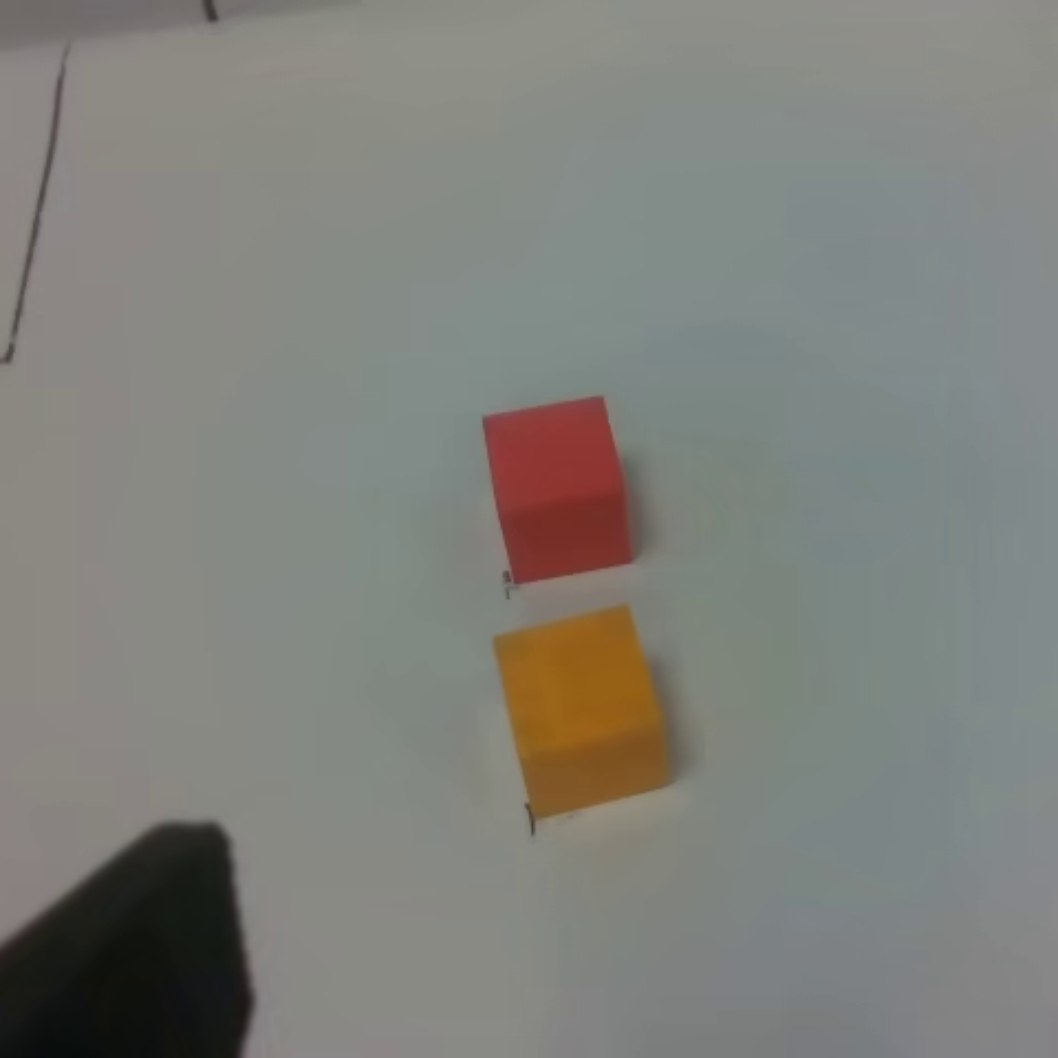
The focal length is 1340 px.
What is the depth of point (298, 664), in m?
0.43
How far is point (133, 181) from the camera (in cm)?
60.3
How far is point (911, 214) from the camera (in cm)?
56.9
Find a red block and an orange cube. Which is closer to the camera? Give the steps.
Red block: pixel (552, 457), depth ≈ 42.4 cm
Orange cube: pixel (583, 704), depth ≈ 37.2 cm
Comparison: 37.2 < 42.4
Answer: orange cube
